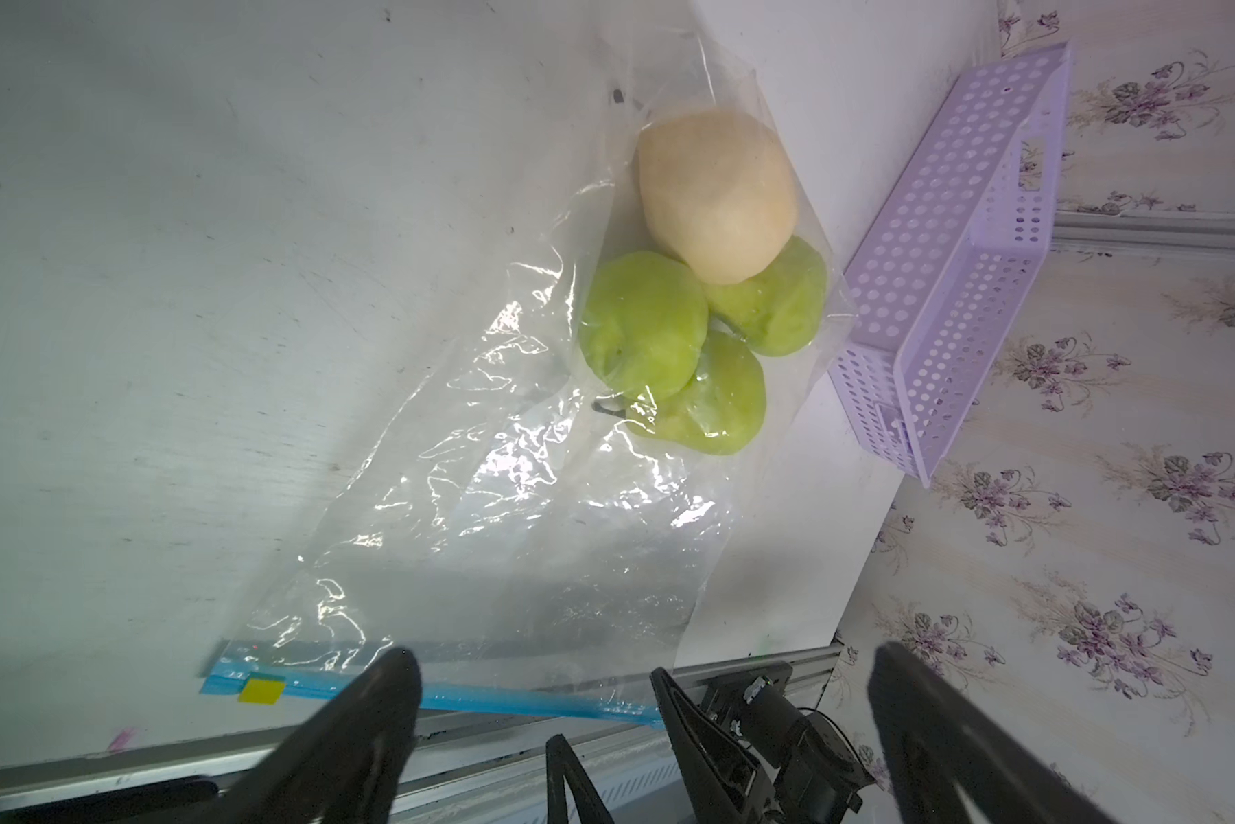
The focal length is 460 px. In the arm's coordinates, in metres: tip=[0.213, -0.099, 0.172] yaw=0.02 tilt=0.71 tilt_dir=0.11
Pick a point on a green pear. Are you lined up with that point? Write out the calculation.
Green pear: pixel (771, 307)
Spot straight below the gripper: (413, 406)
Error right in the picture ≈ 0.192 m
Error up in the picture ≈ 0.024 m
Picture right, in the arm's axes = (cos(yaw), sin(yaw)) = (cos(0.02), sin(0.02)) = (1.000, 0.020)
Picture up, in the arm's axes = (-sin(yaw), cos(yaw)) = (-0.020, 1.000)
Move = error right * picture right + error up * picture up = 0.192 * (1.000, 0.020) + 0.024 * (-0.020, 1.000) = (0.192, 0.028) m
Goal = tip + move = (0.213, -0.099) + (0.192, 0.028) = (0.405, -0.071) m
Distance to move = sqrt(0.192^2 + 0.028^2) = 0.194 m
Lined up (within 0.02 m)? 0.194 >= 0.02, so no
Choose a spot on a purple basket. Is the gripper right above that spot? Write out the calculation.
Purple basket: pixel (949, 255)
Spot straight below the gripper: (413, 406)
Error right in the picture ≈ 0.386 m
Error up in the picture ≈ 0.040 m
Picture right, in the arm's axes = (cos(yaw), sin(yaw)) = (cos(0.02), sin(0.02)) = (1.000, 0.020)
Picture up, in the arm's axes = (-sin(yaw), cos(yaw)) = (-0.020, 1.000)
Move = error right * picture right + error up * picture up = 0.386 * (1.000, 0.020) + 0.040 * (-0.020, 1.000) = (0.385, 0.048) m
Goal = tip + move = (0.213, -0.099) + (0.385, 0.048) = (0.598, -0.051) m
Distance to move = sqrt(0.385^2 + 0.048^2) = 0.388 m
Lined up (within 0.02 m)? 0.388 >= 0.02, so no
